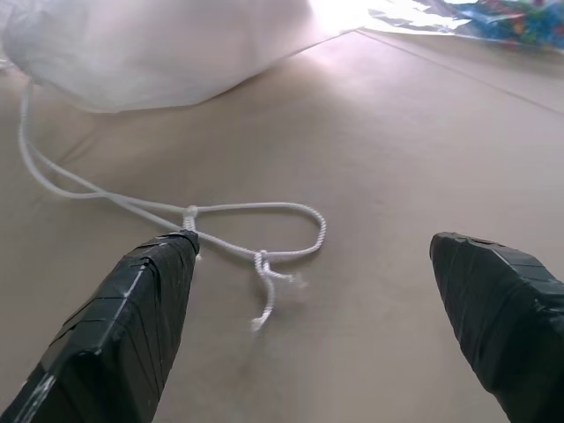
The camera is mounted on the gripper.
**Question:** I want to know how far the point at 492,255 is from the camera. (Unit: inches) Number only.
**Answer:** 2.9

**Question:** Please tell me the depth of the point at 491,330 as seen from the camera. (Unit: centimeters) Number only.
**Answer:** 7.1

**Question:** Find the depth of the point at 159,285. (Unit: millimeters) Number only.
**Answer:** 73

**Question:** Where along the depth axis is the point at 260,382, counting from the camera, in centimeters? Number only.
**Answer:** 11.4

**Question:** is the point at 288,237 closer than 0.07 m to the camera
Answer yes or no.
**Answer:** no

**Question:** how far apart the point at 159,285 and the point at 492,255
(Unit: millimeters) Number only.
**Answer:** 71

